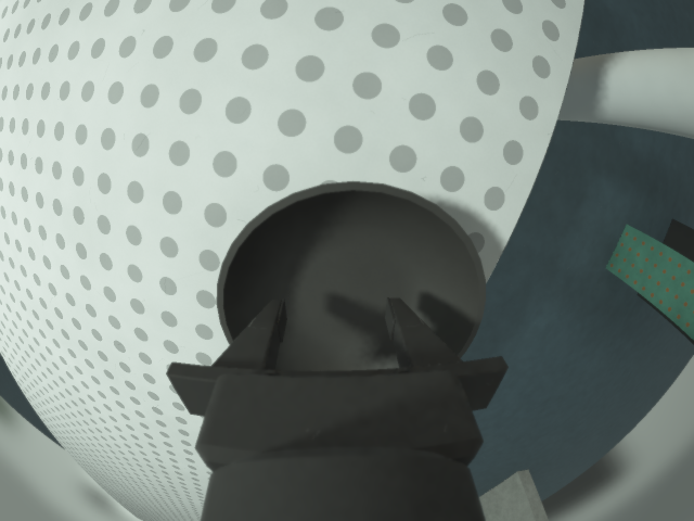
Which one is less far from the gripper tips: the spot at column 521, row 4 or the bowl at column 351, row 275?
bowl at column 351, row 275
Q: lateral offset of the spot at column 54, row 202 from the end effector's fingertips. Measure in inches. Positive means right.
-7.1
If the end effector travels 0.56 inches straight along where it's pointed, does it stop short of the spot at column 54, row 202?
Yep
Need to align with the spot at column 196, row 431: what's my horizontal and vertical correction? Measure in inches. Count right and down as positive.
-5.1, 6.2
